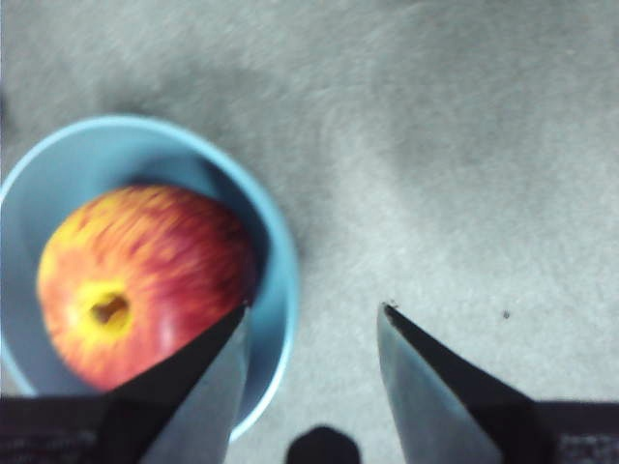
For a narrow frame that holds only half the photo, left or right, which half should go in so the apple is excluded?
=> Right.
Where should a text box go to avoid covering the apple, right or left?
=> Right.
